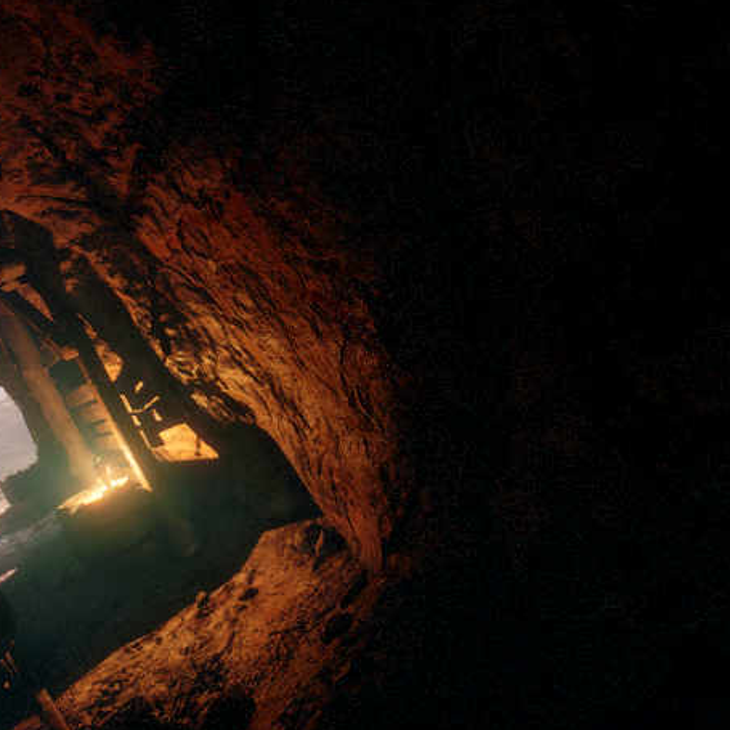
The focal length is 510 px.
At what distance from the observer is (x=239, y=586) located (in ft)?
15.4

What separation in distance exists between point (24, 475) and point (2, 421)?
102 ft

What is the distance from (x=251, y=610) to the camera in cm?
426

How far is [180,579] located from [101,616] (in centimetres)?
104

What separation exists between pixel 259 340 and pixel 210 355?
96cm

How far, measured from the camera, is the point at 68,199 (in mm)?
4212

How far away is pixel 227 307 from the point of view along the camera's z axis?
4.13m

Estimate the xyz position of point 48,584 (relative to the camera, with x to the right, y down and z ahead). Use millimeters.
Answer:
(-4205, 2911, 6363)

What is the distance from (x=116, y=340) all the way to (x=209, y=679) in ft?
11.5

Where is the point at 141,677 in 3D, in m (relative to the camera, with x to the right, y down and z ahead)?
(-1.72, 2.39, 3.75)

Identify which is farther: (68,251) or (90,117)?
(68,251)

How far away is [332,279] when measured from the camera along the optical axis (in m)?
3.02

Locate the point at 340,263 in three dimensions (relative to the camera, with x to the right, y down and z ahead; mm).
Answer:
(-156, -573, 2911)

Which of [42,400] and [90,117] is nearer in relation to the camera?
[90,117]

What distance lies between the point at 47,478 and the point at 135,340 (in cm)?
776

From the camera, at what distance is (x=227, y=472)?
21.4 feet

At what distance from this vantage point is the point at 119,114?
12.0 ft

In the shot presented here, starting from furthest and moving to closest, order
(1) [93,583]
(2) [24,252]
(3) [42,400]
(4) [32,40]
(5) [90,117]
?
1. (3) [42,400]
2. (1) [93,583]
3. (2) [24,252]
4. (5) [90,117]
5. (4) [32,40]

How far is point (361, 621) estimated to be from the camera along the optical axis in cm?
296

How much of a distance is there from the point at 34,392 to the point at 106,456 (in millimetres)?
1990

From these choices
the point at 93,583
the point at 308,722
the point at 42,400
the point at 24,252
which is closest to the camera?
the point at 308,722

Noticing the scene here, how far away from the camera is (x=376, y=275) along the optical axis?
2.79 meters

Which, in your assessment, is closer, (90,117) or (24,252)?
(90,117)
